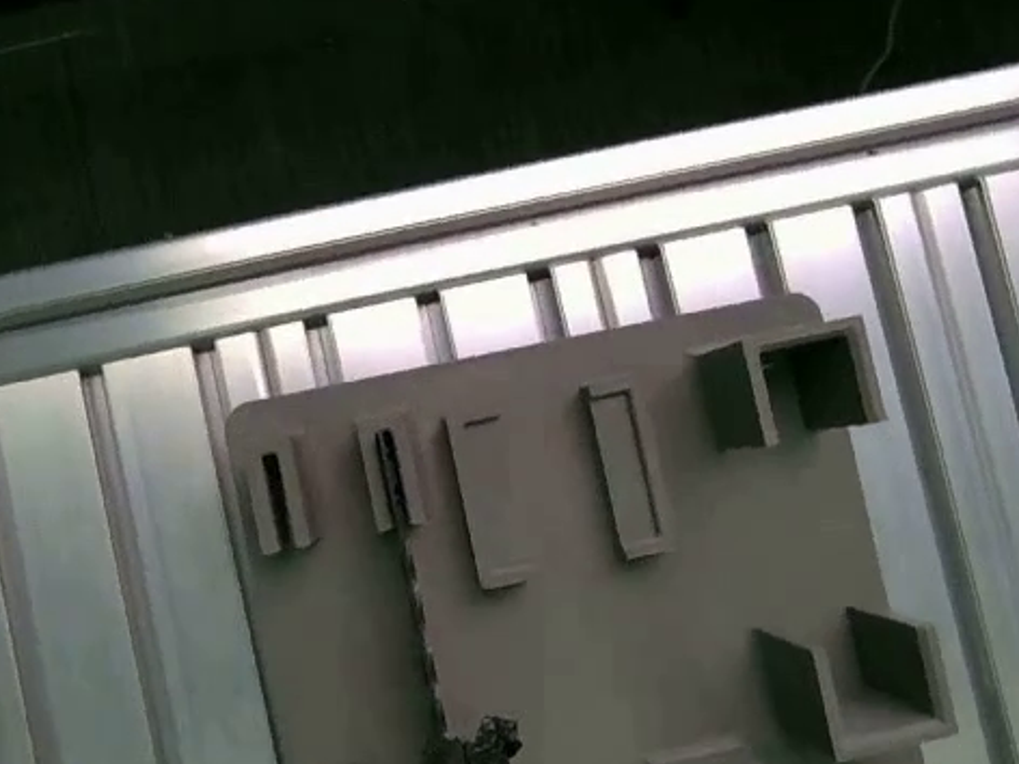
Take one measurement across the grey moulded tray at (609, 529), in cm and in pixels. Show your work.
Actual size ≈ 21.0 cm
Opposite edges: (270, 712), (882, 589)
Size in pixels = √((882 - 270)² + (712 - 589)²) = 624 px
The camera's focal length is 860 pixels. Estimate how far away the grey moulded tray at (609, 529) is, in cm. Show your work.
Depth = focal length · actual size / size in pixels = 860 · 21.0 / 624 = 28.9 cm
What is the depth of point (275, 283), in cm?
30.0
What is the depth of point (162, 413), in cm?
29.3
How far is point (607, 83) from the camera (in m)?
1.138
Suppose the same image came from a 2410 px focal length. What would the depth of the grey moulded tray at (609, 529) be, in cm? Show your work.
Depth = focal length · actual size / size in pixels = 2410 · 21.0 / 624 = 81.1 cm
